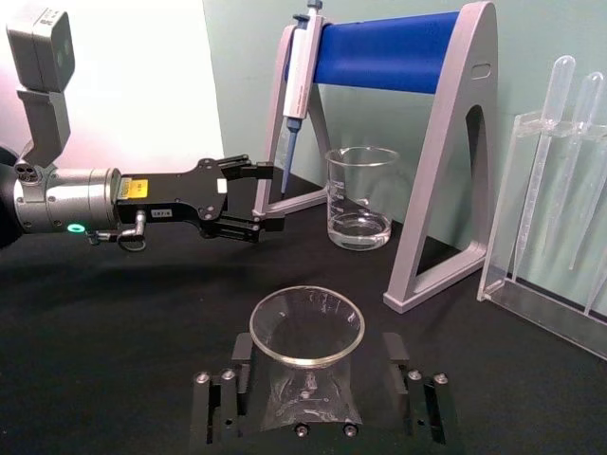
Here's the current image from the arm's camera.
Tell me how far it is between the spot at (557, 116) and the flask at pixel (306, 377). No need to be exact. approx. 12 inches
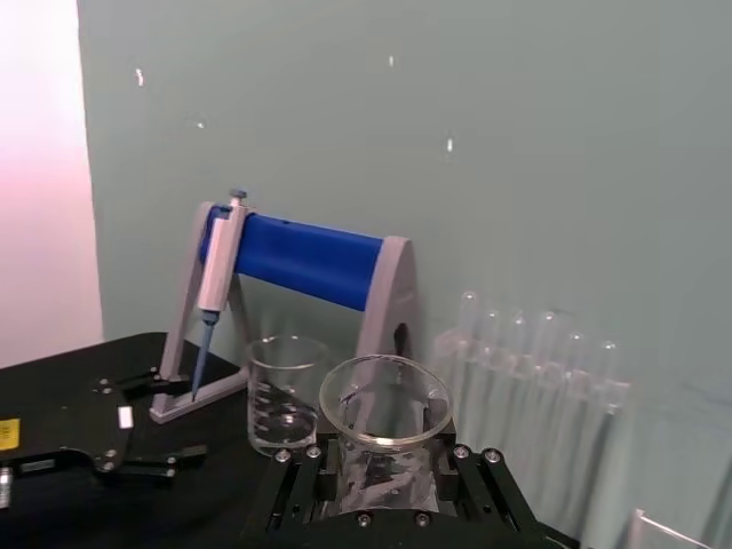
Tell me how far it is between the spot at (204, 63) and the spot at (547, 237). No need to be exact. approx. 22 inches
